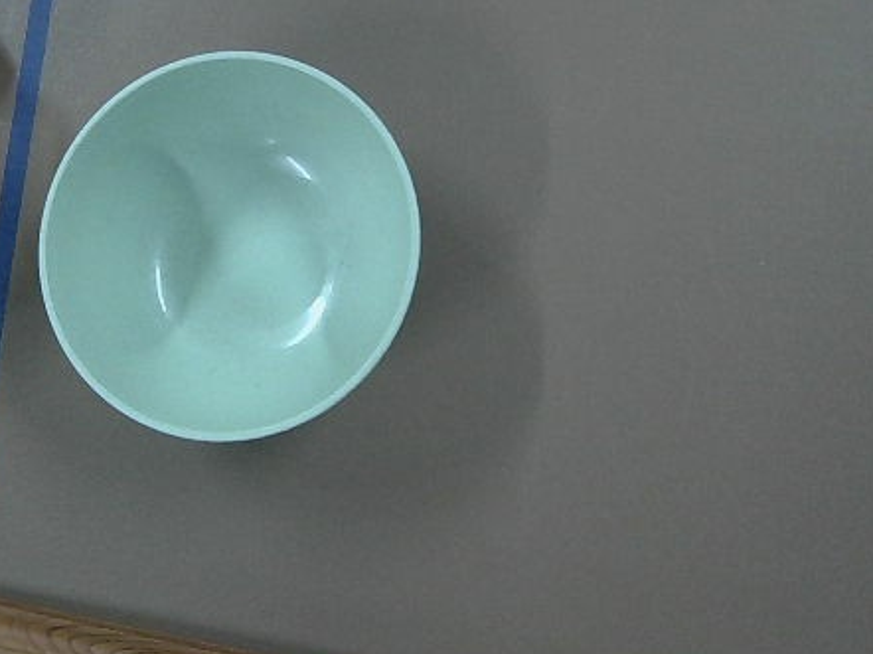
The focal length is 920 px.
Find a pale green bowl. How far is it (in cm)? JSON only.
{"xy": [230, 242], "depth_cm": 36.7}
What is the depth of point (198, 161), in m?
0.363
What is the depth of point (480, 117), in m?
0.363
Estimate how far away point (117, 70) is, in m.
0.394
